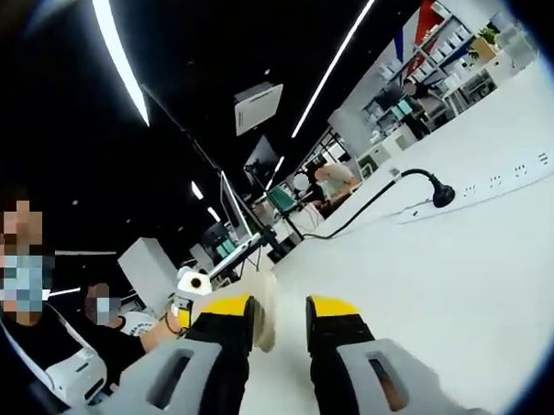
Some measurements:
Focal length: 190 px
Say the depth of the spot at <356, 126>. (in metres)
Answer: roughly 4.83 m
What depth does the camera see the spot at <407, 180> at? (in metres)
Answer: roughly 0.39 m
Are the camera and the spot at <137, 281> separated by more than 8.2 m? Write 1 for yes and 0 for no.
Answer: 0
What's the distance from my viewpoint to the spot at <122, 264>? (in metres)
Answer: roughly 3.54 m
Work out how far the spot at <392, 94> is from the camera's viewpoint. (in metres)
Answer: roughly 2.66 m
The spot at <416, 108> further away than the spot at <134, 296>? Write 1 for yes and 0 for no.
Answer: 0
